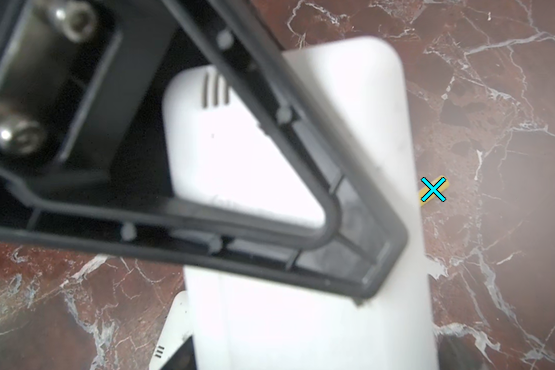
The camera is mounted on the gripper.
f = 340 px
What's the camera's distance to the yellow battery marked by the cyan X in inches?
That's 10.4 inches.
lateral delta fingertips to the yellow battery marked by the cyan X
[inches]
3.7 inches right, approximately.
